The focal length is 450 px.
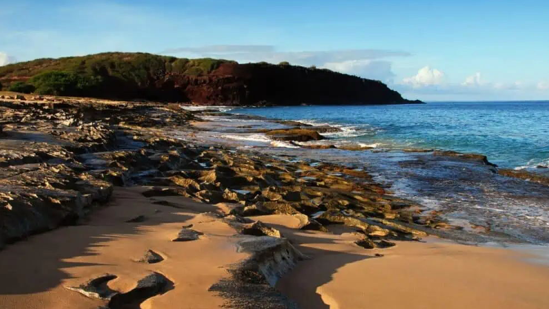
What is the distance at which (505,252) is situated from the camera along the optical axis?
215 inches

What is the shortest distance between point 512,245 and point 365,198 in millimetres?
3299

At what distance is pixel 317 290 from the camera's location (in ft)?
12.5

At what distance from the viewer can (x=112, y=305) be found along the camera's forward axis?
9.95 ft

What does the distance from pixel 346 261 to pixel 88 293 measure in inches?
102

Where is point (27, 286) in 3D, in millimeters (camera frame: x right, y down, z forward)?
(-1721, 923, 3115)

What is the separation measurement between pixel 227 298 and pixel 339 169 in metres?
11.1

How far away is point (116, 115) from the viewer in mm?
30389

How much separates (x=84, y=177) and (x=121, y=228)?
2361mm

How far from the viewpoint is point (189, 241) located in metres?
4.51

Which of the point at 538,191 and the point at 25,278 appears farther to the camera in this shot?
the point at 538,191

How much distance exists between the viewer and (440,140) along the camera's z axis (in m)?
25.9

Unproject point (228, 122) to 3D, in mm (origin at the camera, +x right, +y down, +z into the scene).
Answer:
(-3914, -2711, 37751)

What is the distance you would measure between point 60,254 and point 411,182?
10253 millimetres

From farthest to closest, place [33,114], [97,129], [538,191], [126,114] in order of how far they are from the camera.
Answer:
[126,114], [33,114], [97,129], [538,191]

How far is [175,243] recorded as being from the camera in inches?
175

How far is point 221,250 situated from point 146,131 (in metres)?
18.4

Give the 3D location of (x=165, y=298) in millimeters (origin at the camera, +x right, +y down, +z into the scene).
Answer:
(-770, 1016, 3150)

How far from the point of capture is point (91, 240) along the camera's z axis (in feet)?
14.1

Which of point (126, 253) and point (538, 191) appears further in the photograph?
point (538, 191)

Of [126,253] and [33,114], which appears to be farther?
[33,114]

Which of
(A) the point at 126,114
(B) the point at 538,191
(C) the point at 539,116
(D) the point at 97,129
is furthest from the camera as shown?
(C) the point at 539,116

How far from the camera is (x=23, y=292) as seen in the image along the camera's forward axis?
3023 mm
